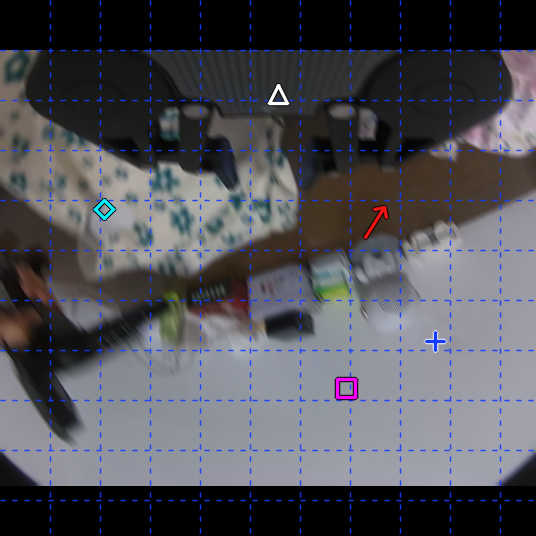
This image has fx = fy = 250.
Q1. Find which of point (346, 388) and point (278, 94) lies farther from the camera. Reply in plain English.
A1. Probably point (346, 388).

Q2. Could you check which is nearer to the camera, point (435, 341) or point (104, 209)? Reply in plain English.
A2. Point (104, 209) is the nearer one.

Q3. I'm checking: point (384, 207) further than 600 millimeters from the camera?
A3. No.

